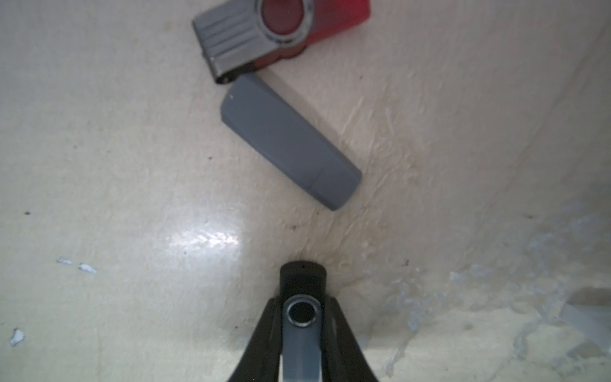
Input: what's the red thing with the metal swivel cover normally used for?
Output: It's a USB flash drive, used for storing and moving files between computers.
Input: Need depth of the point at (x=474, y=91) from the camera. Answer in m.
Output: 0.080
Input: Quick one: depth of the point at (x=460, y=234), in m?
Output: 0.093
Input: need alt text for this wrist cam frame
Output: A gripper's two dark fingers around a small black and grey stick, with a red swivel USB drive and a grey stick-shaped object lying nearby on a worn pale surface.
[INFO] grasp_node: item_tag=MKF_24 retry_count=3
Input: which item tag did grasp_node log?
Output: The logged item tag is MKF_24.
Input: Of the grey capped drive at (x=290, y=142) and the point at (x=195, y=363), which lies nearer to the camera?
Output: grey capped drive at (x=290, y=142)
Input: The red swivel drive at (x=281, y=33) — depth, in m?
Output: 0.067
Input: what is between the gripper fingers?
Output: a small black and grey stick-like object
